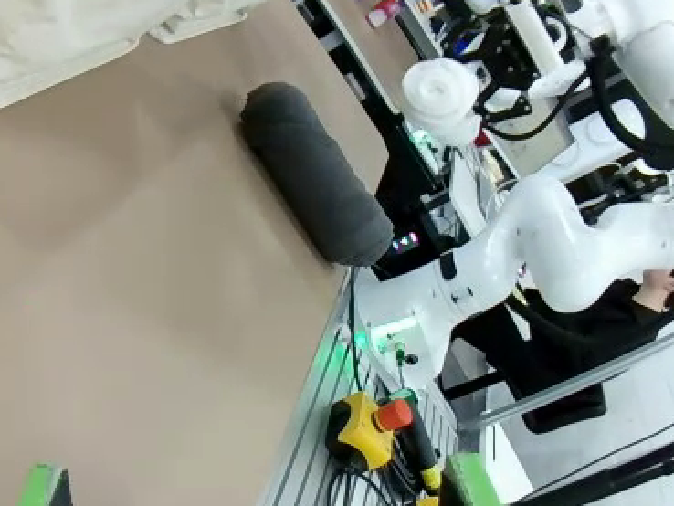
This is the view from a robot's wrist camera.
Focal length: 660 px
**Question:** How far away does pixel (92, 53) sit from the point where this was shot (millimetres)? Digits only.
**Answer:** 470

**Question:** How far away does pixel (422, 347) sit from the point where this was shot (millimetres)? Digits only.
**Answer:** 1074

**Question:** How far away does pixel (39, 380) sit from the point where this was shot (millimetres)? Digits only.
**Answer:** 312

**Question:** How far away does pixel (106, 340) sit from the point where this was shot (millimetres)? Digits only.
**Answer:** 370

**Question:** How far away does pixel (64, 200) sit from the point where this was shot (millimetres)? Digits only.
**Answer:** 393

